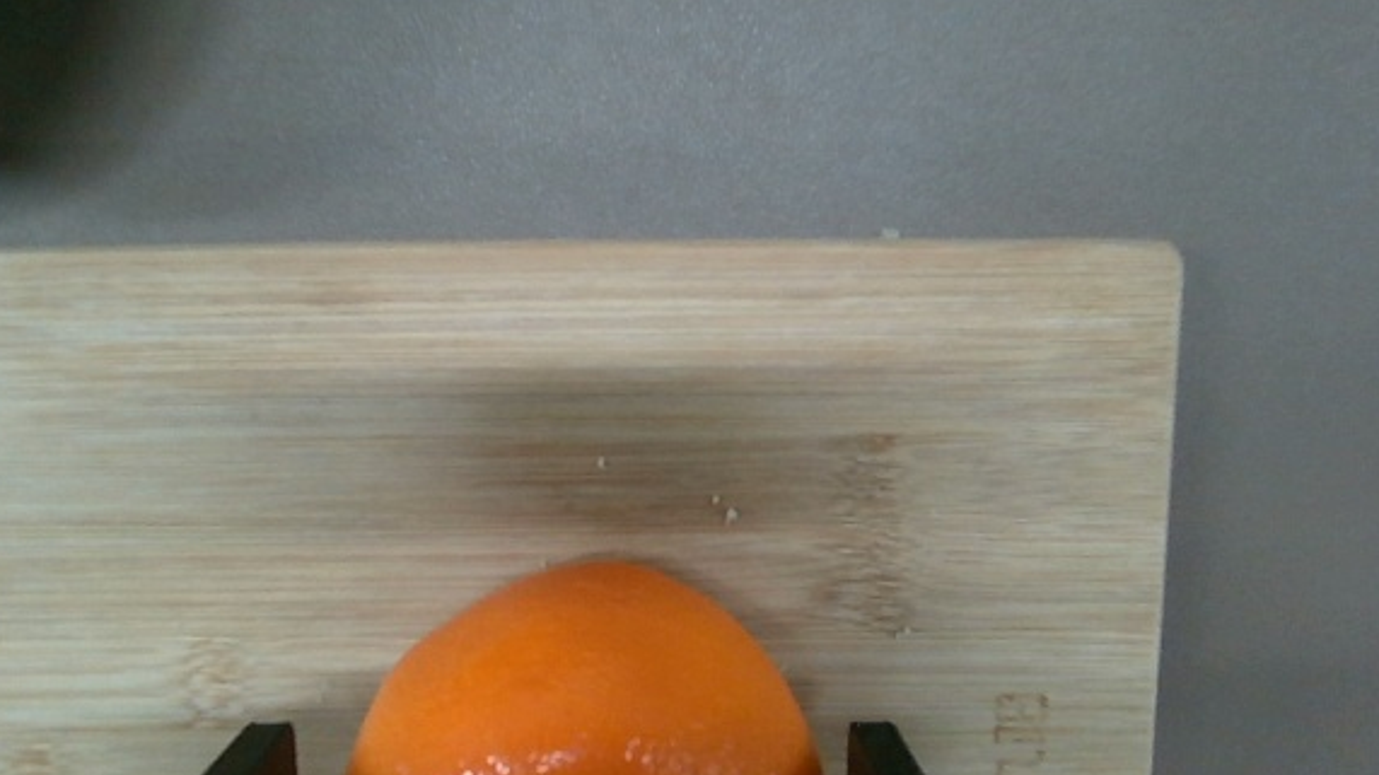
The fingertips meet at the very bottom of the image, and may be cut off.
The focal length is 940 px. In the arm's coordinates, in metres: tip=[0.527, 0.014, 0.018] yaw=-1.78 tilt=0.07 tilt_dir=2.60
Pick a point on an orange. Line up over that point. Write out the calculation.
Orange: at (583, 768)
Where the gripper would land: (574, 743)
Offset right in the picture ≈ 0.005 m
Offset up in the picture ≈ 0.018 m (measured in the arm's xy plane; from this camera angle, the point appears below the landing spot)
Picture right, in the arm's axes = (cos(yaw), sin(yaw)) = (cos(-1.78), sin(-1.78)) = (-0.208, -0.978)
Picture up, in the arm's axes = (-sin(yaw), cos(yaw)) = (0.978, -0.208)
Move = offset right × picture right + offset up × picture up = 0.005 × (-0.208, -0.978) + 0.018 × (0.978, -0.208) = (0.017, -0.009) m
New position = tip + move = (0.527, 0.014) + (0.017, -0.009) = (0.544, 0.005) m
Distance to move = √(0.017² + (-0.009)²) = 0.019 m
Lined up to begin with (within 0.02 m)? 0.019 < 0.02, so yes
